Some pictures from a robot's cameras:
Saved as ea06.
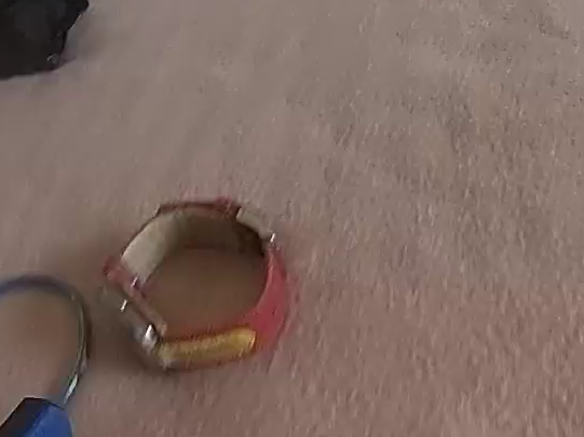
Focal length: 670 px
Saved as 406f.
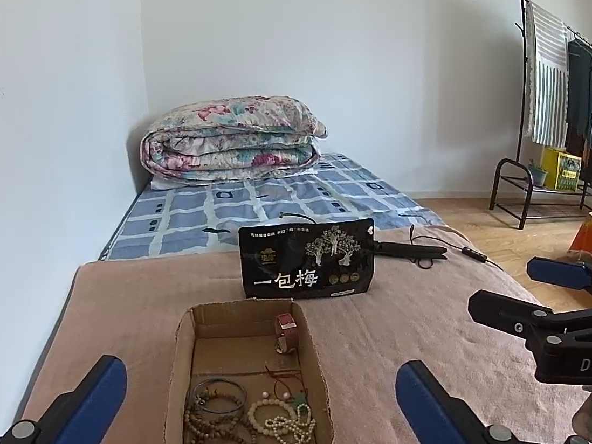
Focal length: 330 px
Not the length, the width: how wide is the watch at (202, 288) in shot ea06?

about 0.053 m

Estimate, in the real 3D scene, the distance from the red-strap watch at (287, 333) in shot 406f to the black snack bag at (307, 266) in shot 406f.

about 0.164 m

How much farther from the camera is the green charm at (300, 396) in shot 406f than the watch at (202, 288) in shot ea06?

0.193 m

